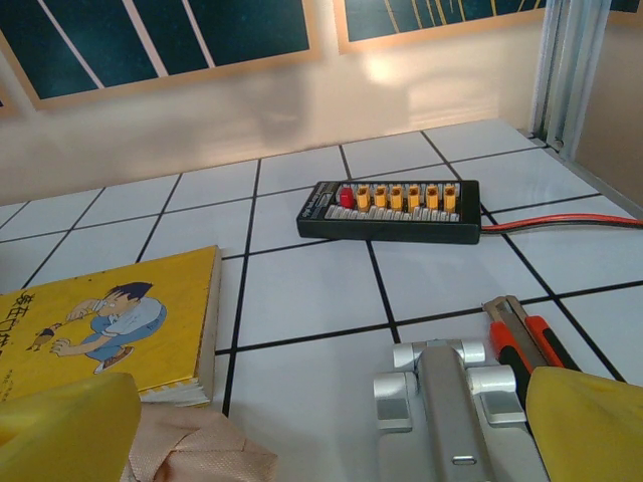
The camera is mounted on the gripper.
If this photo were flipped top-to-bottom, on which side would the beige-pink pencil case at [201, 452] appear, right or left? left
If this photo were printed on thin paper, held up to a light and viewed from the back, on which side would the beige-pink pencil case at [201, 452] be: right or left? right
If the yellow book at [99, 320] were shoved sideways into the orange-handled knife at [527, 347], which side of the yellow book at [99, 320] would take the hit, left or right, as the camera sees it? right
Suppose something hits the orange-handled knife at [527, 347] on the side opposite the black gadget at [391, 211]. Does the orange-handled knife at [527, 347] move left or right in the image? left
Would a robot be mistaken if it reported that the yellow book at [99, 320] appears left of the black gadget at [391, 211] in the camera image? no
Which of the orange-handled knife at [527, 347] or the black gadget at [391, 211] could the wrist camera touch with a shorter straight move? the orange-handled knife
